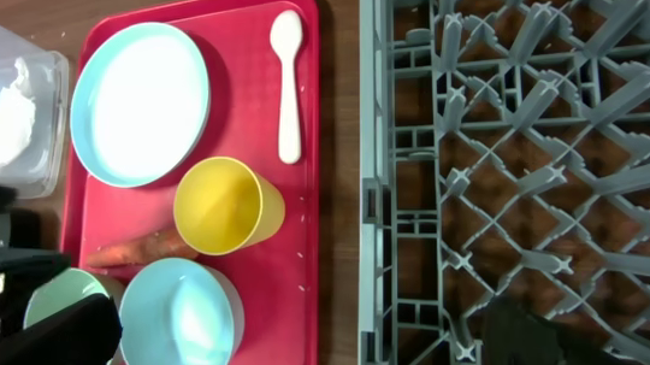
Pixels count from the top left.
<question>Exercise: find the lateral displacement from the fingertips to the rack at (373,100). Measure in centimeters. Round it. Count right as positive.</question>
<answer>5</answer>
<question>I need the approach-axis distance from the fingertips to the rack at (373,100). Measure in centimeters. Round it.</question>
<answer>18</answer>
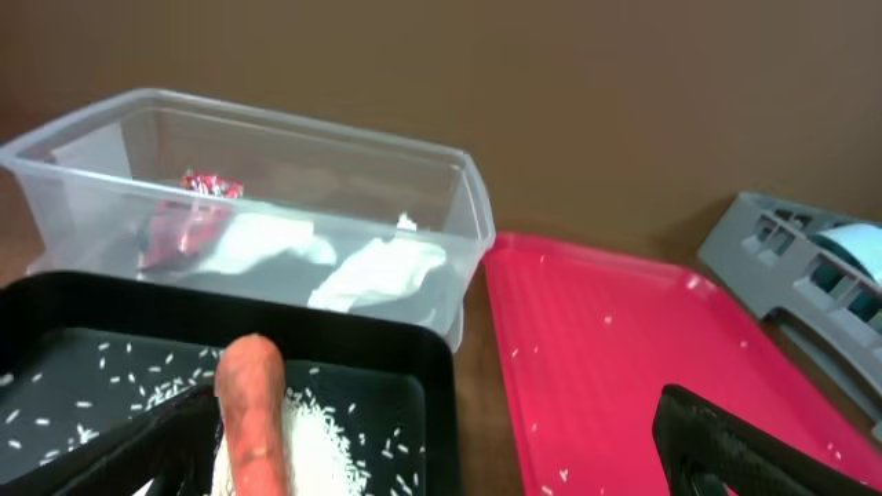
<question>Exercise: find the lateral displacement from the fingertips to the carrot at (251,405). Measure in centimeters. Round it. Use signs: + is right.</question>
<answer>-10</answer>
<question>I need the approach-axis distance from the fingertips to the carrot at (251,405). Measure in centimeters. Round it.</question>
<answer>10</answer>
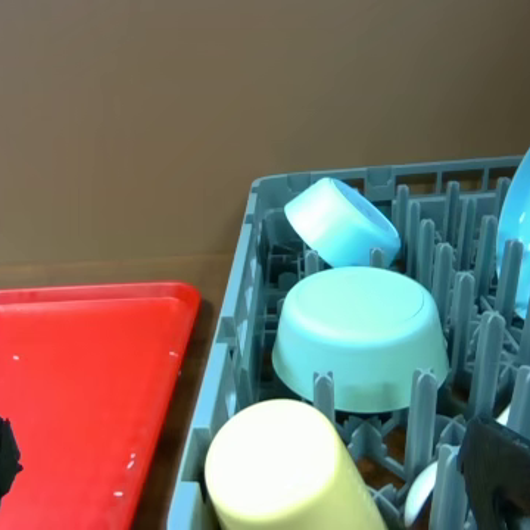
<question>I need the approach-axis distance from the fingertips to the cup at (283,464). Measure in centimeters. Round it.</question>
<answer>6</answer>
